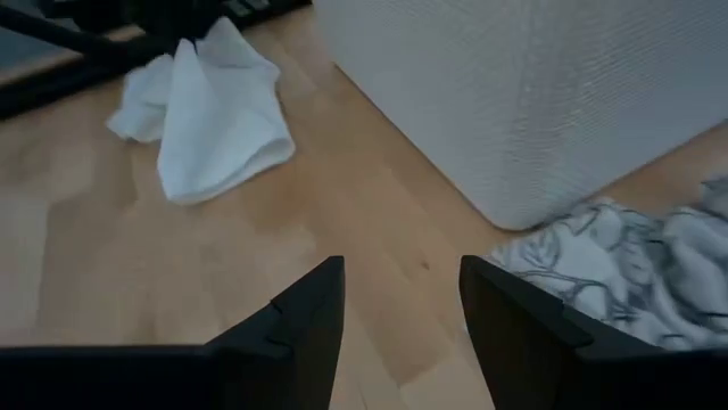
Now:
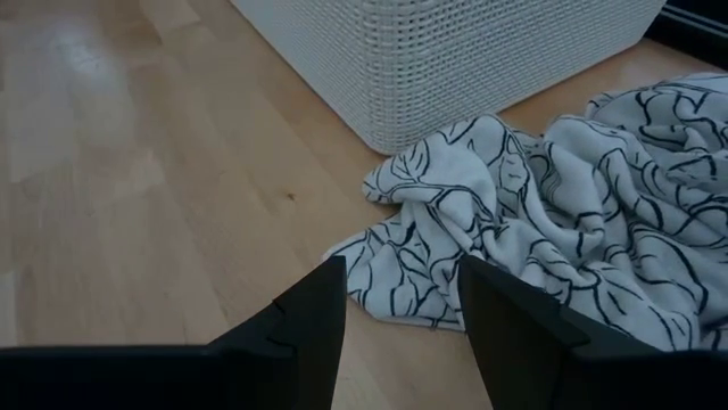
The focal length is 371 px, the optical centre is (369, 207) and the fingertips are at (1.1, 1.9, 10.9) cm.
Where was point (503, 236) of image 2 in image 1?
[635, 326]
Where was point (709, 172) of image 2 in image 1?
out of view
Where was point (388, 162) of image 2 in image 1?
[516, 244]
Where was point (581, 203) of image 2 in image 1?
[708, 302]
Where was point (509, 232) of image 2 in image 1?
[640, 324]
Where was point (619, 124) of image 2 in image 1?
out of view
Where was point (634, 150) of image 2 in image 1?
out of view
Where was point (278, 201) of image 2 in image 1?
[416, 270]
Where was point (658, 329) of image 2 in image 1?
out of view
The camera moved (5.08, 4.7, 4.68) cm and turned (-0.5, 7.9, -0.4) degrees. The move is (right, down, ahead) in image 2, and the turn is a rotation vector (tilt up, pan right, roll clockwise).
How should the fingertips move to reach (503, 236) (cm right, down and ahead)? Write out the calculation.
Same point in image 1: (635, 326)
Lens distortion: small
Corrected for the turn = (635, 326) rotated by (0.5, -7.9, 0.4) degrees = (563, 314)
Shift in y = 314 - 236 = 78 px
Pixels from centre = 314 - 207 = 107 px
Depth = (focal length * move down - pixels from centre * move ahead) / shift = (371 * 4.7 - 107 * 4.68) / 78 = (1743.7 - 500.76) / 78 = 1242.94 / 78 = 15.9 cm
Right of the camera = (x - centre x) * depth / focal length = (503 - 369) * 15.9 / 371 = 5.7 cm
Down from the camera = (y - centre y) * depth / focal length = (236 - 207) * 15.9 / 371 = 1.2 cm
From the fingertips = (right, down, depth) - fingertips = (5.7, 1.2, 15.9) - (1.1, 1.9, 10.9) = (4.6, -0.7, 5.0) cm
Between the fingers? no
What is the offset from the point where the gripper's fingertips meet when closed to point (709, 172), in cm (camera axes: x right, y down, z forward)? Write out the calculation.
Same point in image 1: out of view, so can't triangulate
Estimated depth: about 13.5 cm
Right of the camera = (x - centre x) * depth / focal length = (709 - 369) * 13.5 / 371 = 12.4 cm
Down from the camera = (y - centre y) * depth / focal length = (172 - 207) * 13.5 / 371 = -1.3 cm
From the fingertips = (right, down, depth) - fingertips = (12.4, -1.3, 13.5) - (1.1, 1.9, 10.9) = (11.3, -3.2, 2.6) cm
Between the fingers? no
